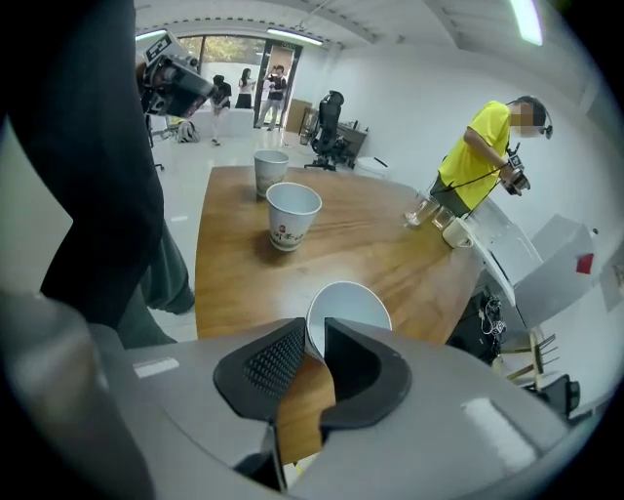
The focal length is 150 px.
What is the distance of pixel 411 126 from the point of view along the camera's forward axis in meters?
1.572

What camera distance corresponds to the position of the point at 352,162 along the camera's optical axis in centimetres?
274.2

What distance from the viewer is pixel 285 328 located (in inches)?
3.32

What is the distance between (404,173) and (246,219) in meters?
2.493

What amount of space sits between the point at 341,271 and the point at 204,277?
0.207 meters

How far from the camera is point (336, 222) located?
1.050 ft

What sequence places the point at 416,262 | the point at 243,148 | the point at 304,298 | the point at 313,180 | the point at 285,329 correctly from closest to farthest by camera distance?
the point at 285,329 → the point at 304,298 → the point at 416,262 → the point at 313,180 → the point at 243,148

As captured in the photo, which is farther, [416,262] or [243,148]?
[243,148]

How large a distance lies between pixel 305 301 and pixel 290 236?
91 millimetres

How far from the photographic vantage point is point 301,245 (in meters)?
0.252

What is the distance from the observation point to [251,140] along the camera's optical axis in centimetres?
263.5

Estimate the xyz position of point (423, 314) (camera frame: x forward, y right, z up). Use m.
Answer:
(0.226, 0.209, -0.129)

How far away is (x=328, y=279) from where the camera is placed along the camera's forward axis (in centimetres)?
22.4

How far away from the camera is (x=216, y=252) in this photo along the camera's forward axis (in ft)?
0.656

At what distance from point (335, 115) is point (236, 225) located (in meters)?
1.985

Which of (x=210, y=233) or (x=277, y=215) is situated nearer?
(x=277, y=215)

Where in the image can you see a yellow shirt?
(479, 160)

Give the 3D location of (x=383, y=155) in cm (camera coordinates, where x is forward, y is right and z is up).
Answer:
(215.9, 121.1, 157.2)
